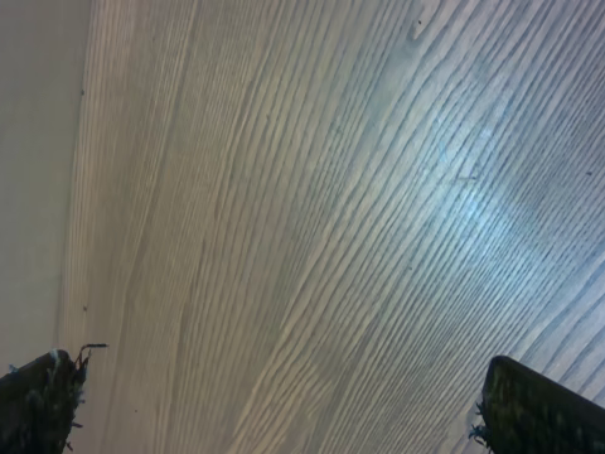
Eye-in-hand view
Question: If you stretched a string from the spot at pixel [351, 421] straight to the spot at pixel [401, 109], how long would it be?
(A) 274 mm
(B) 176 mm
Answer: (A) 274 mm

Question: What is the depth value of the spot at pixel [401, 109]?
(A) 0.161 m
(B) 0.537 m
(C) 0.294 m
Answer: (C) 0.294 m

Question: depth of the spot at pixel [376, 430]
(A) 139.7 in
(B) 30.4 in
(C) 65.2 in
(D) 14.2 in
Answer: (D) 14.2 in

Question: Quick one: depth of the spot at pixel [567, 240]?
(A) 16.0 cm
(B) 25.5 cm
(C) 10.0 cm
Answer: (B) 25.5 cm

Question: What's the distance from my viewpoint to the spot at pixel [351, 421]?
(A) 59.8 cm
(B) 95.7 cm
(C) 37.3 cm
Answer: (C) 37.3 cm

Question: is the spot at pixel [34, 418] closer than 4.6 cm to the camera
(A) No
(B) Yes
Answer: (A) No

